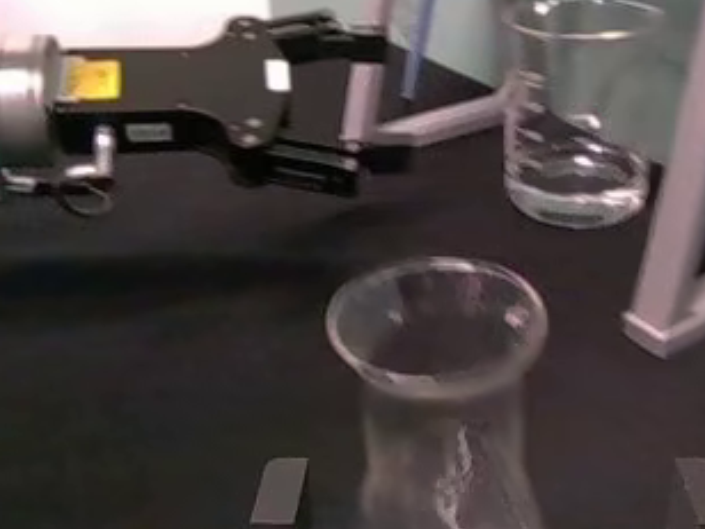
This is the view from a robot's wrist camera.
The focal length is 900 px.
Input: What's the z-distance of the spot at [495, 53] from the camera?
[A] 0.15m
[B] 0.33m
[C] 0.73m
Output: C
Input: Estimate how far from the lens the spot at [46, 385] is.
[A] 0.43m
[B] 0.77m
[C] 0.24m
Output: A
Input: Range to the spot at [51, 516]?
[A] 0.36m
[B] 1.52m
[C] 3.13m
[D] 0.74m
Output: A
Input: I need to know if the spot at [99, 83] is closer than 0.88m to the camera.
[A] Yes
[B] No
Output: A
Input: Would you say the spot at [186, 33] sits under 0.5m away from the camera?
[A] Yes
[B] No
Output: B
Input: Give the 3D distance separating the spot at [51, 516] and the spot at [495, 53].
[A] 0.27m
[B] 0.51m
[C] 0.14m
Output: B
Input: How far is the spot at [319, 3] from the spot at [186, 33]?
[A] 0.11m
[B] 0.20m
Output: B
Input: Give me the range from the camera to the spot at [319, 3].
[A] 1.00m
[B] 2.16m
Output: A
